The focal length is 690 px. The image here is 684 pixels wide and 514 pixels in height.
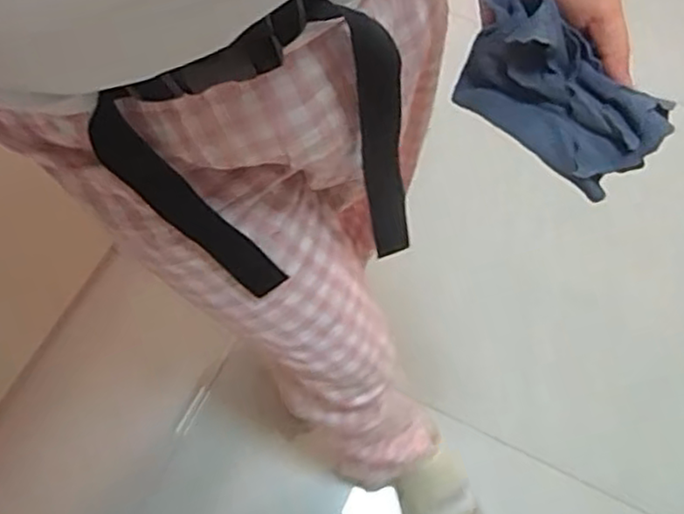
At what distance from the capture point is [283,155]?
446 millimetres

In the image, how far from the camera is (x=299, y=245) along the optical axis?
0.587 metres

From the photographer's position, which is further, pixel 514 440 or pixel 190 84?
pixel 514 440

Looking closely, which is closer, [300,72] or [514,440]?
[300,72]

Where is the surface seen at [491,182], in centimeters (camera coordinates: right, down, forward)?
(28.4, -14.2, 131.2)

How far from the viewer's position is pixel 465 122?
1.314 metres

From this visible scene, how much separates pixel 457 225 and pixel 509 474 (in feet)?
1.451

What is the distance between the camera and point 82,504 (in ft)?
3.635

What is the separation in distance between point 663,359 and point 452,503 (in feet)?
1.626

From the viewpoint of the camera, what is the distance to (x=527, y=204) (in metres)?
1.314

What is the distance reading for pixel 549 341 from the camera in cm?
126.1

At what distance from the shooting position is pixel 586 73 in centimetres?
39.1

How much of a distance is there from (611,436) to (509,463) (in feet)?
0.646

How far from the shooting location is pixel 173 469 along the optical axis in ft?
3.895

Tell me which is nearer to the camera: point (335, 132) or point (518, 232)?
point (335, 132)

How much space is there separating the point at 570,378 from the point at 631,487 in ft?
0.661

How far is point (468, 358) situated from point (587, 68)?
0.878 m

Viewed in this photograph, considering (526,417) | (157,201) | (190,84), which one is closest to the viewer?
(190,84)

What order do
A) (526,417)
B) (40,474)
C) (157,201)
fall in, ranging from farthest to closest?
(526,417) > (40,474) > (157,201)

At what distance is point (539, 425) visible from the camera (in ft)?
3.949

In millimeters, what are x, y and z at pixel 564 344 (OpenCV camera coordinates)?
(408, 161, 1265)

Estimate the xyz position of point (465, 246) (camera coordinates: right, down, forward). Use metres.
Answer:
(0.228, -0.019, 1.279)

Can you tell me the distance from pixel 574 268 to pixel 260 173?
92.7cm
